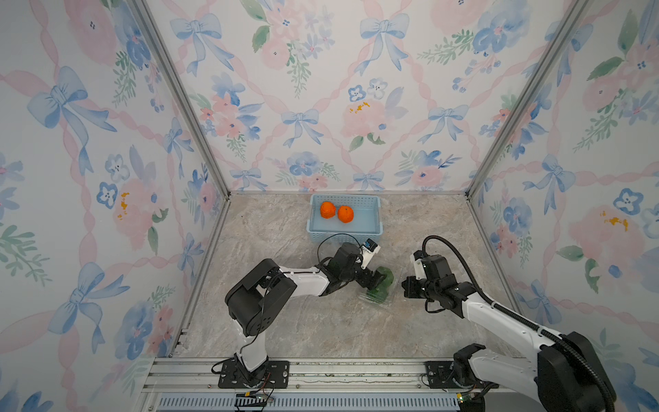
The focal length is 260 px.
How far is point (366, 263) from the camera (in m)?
0.809
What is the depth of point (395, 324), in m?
0.853
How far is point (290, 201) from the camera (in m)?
1.201
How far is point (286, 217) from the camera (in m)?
1.141
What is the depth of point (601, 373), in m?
0.425
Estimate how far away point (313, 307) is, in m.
0.886
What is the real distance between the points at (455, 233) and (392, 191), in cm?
35.1
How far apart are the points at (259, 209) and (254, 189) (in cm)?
14.1
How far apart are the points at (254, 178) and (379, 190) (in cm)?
60.3
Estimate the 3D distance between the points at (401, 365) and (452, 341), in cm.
18.6
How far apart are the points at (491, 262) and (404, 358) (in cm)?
52.6
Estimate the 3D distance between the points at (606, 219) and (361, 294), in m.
0.670
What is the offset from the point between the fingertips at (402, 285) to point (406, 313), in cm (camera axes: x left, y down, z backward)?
-0.9, 9.3, 1.0
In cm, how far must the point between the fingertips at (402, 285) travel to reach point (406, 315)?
10.2
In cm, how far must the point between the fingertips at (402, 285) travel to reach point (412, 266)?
13.3
